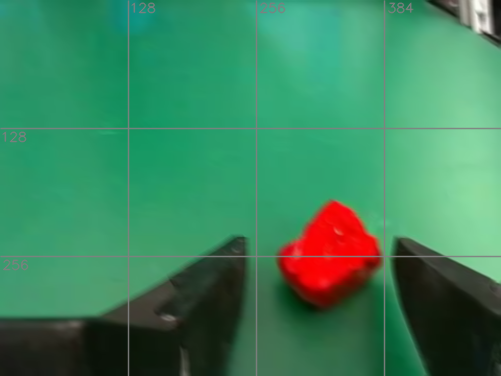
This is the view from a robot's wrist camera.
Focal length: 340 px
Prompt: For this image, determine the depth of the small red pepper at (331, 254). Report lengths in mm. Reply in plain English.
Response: The z-distance from the camera to the small red pepper at (331, 254) is 101 mm.

